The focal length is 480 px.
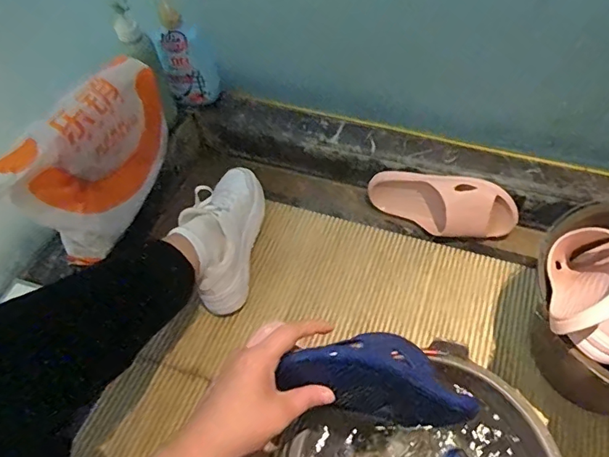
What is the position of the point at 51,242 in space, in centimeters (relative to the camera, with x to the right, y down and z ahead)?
(-37.3, 2.1, 74.6)

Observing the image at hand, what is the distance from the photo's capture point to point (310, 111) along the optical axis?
3.022 feet

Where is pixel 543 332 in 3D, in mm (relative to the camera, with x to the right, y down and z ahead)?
(364, 159, 705)

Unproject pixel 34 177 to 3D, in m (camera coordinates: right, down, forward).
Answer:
(-0.333, -0.063, 0.628)

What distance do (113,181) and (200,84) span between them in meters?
0.280

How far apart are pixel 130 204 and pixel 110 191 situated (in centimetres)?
4.8

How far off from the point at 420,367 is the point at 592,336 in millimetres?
223

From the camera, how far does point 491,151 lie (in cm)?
81.2

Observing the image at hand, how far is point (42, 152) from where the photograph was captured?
0.629 metres

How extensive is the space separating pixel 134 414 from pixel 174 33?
60.2 centimetres

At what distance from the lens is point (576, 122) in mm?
731

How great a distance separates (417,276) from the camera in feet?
2.625

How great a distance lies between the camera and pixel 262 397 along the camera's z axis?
0.391 m

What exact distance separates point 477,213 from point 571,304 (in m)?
0.306

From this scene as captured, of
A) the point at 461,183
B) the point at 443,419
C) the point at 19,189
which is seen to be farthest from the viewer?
the point at 461,183

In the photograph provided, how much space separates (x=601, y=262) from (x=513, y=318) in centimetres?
17.1

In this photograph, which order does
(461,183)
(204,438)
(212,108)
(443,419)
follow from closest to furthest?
1. (204,438)
2. (443,419)
3. (461,183)
4. (212,108)

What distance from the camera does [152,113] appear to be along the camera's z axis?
742mm

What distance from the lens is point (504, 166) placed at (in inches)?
30.80

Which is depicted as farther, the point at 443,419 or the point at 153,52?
the point at 153,52

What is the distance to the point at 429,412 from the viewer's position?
0.541m

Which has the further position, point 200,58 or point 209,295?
point 200,58

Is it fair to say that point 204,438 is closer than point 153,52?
Yes
